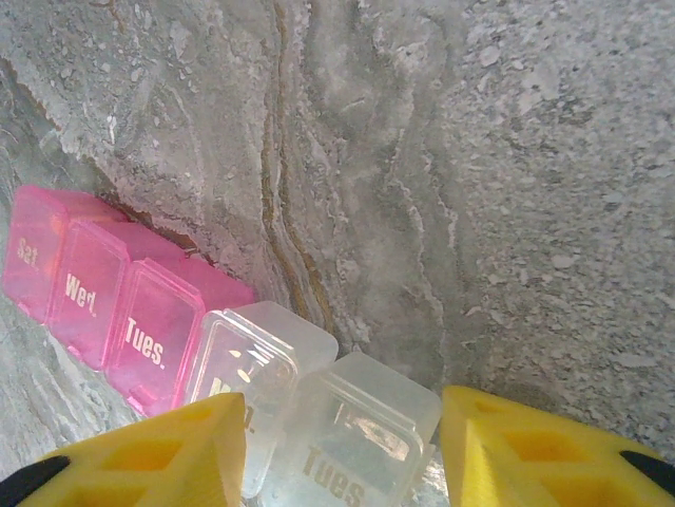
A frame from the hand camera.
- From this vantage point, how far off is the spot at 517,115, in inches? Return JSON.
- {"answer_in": 3}
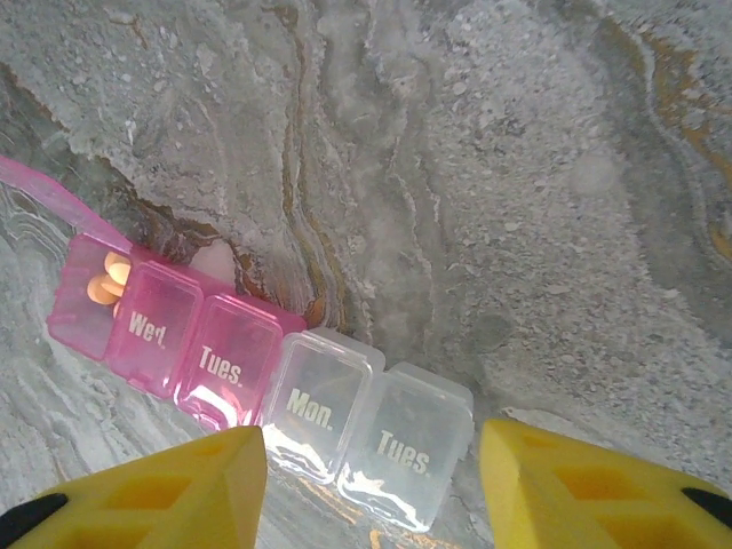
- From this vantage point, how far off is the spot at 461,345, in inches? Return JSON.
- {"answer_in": 5}
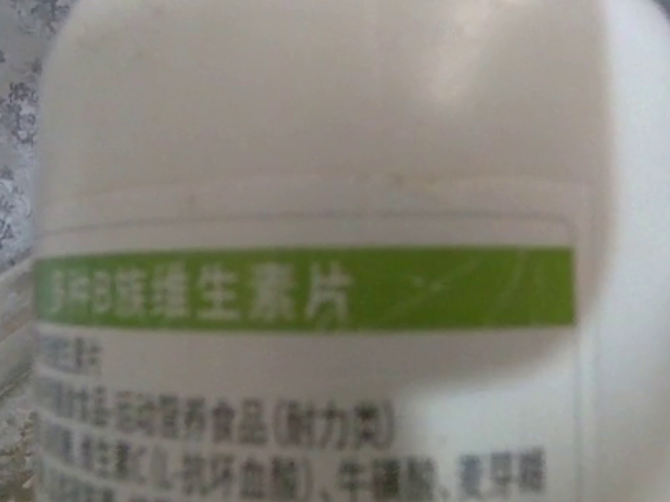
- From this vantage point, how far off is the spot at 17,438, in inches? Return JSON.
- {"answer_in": 15}
